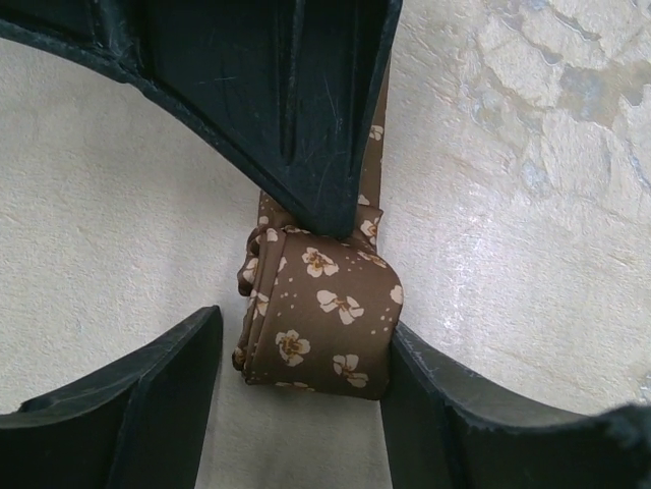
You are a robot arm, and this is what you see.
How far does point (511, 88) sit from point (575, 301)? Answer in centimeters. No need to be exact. 9
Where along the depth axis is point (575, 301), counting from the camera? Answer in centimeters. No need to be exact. 16
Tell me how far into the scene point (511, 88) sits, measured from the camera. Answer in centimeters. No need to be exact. 18
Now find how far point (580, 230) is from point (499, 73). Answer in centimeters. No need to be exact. 7
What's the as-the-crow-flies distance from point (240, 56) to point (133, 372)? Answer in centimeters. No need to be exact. 8
